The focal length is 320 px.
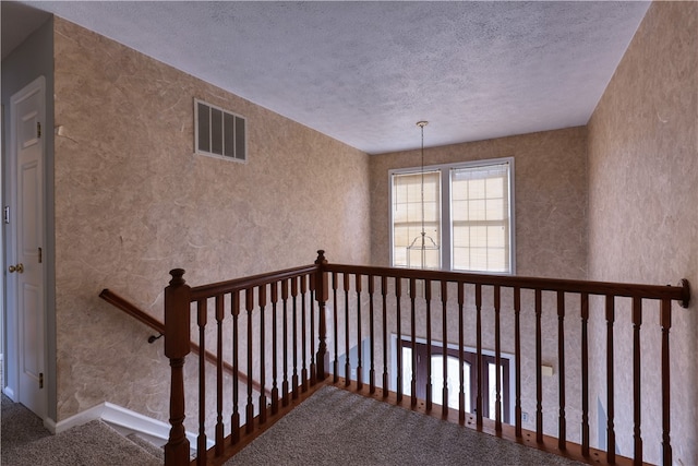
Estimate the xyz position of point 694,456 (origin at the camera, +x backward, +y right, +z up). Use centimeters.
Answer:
(-153, 164, -106)

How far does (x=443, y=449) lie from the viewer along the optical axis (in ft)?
5.64

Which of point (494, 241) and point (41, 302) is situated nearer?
point (41, 302)

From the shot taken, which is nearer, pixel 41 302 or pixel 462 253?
pixel 41 302

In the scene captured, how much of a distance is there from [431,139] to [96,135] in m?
3.92

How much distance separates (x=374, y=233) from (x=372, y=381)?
3.58m

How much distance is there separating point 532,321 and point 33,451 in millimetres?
5143

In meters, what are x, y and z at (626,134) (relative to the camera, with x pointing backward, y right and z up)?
(-2.46, 2.11, 0.75)

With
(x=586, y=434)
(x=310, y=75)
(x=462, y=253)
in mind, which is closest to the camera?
(x=586, y=434)

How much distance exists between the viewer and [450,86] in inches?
115

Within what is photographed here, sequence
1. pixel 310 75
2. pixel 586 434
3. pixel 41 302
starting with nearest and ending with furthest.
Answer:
pixel 586 434, pixel 41 302, pixel 310 75

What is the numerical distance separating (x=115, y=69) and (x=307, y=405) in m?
2.61

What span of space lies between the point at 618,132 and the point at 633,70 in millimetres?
582

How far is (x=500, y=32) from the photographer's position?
7.00 feet

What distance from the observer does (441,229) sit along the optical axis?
17.0ft

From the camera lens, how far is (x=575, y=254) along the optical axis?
4281mm

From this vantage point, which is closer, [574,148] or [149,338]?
[149,338]

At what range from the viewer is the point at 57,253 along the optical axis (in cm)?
192

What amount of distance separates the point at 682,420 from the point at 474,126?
3.35 meters

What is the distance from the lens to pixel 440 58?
8.04ft

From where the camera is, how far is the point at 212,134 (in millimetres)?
2865

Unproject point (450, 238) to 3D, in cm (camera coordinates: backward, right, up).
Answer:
(-509, 161, -9)

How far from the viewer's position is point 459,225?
5.05 m
